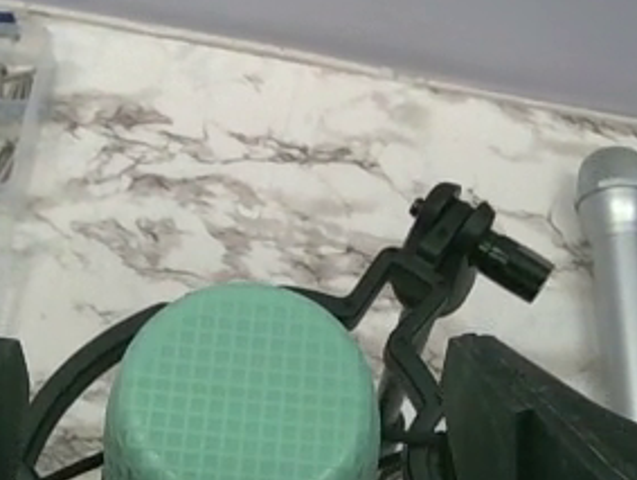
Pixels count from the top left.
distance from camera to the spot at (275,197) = 57.4 centimetres
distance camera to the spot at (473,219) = 21.1 centimetres
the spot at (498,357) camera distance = 12.8 centimetres
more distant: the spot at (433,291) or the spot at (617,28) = the spot at (617,28)
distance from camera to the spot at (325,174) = 58.6 centimetres
